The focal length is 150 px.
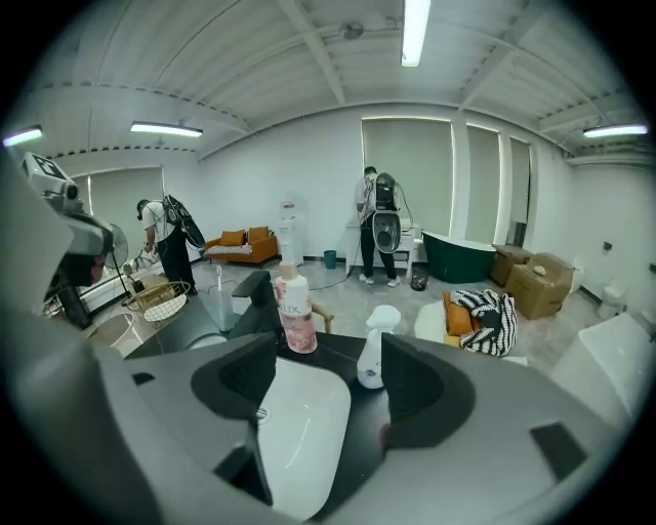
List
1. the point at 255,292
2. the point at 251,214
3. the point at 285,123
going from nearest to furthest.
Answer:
the point at 255,292
the point at 285,123
the point at 251,214

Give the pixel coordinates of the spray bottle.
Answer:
[371, 354]

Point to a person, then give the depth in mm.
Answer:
(368,247), 1903 mm

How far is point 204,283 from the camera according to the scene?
7.645 ft

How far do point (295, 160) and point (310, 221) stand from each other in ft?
3.79

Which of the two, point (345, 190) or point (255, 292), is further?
point (345, 190)

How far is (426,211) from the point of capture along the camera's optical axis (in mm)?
2263

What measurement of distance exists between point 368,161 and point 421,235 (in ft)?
4.89

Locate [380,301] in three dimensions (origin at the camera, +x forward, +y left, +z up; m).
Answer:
(1.669, -0.602, -0.458)

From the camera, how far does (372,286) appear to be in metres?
1.98

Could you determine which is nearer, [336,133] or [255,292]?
[255,292]

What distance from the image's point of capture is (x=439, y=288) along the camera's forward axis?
1.77 meters

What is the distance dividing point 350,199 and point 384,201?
3.255 feet

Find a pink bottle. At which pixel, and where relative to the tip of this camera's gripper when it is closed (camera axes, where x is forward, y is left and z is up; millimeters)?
[295, 313], offset (172, 52, -44)

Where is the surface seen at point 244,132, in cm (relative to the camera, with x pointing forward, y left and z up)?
(225.2, 159.6, 247.7)

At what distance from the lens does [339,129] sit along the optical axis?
6.843ft

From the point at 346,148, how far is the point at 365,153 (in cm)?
31.4

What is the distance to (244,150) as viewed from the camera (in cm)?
260.6

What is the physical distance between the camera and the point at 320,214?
8.780 feet

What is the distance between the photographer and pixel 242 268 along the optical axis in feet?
9.41
